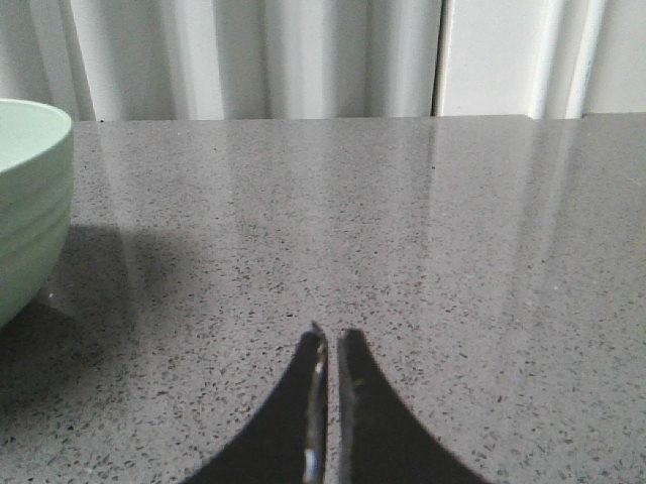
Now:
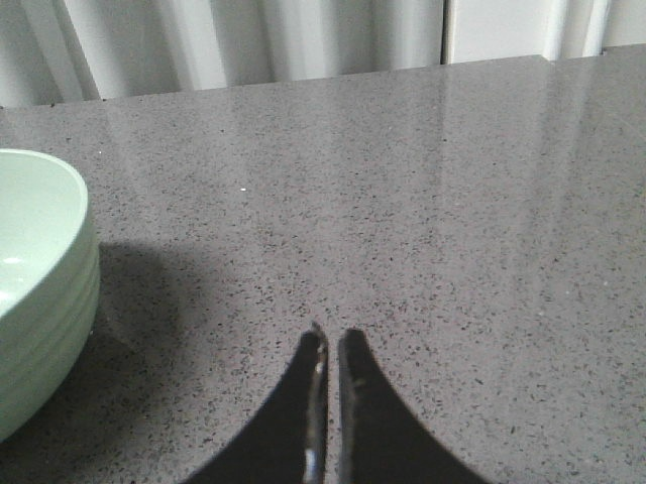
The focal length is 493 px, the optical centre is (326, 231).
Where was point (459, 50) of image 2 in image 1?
[449, 105]
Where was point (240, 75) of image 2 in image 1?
[238, 111]
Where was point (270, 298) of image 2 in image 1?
[246, 277]
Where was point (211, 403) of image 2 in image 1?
[171, 361]
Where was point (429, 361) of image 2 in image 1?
[411, 336]
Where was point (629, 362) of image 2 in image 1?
[622, 347]
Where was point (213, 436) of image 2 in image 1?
[169, 389]
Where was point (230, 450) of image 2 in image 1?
on the gripper
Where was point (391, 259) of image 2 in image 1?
[375, 252]
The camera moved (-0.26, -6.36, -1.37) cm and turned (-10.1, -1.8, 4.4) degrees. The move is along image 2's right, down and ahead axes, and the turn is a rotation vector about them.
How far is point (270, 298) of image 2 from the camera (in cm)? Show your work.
In image 1: (246, 277)
Lens distortion: small
Without the rotation = (246, 277) rotated by (10.1, 1.8, -4.4) degrees = (262, 195)
Disparity in y = 195 − 298 = -103 px
Pixels from centre = 195 − 231 = -36 px
Depth = (focal length × move down − pixels from centre × move ahead) ÷ disparity = (493 × (-6.36) − (-36) × (-1.37)) ÷ (-103) = (-3135.48 − 49.32) ÷ (-103) = -3184.8 ÷ (-103) = 30.9 cm
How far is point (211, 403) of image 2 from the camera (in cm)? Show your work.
In image 1: (171, 361)
Lens distortion: small
Without the rotation = (171, 361) rotated by (10.1, 1.8, -4.4) degrees = (199, 281)
Disparity in y = 281 − 403 = -122 px
Pixels from centre = 281 − 231 = 50 px
Depth = (focal length × move down − pixels from centre × move ahead) ÷ disparity = (493 × (-6.36) − 50 × (-1.37)) ÷ (-122) = (-3135.48 − (-68.5)) ÷ (-122) = -3066.98 ÷ (-122) = 25.1 cm
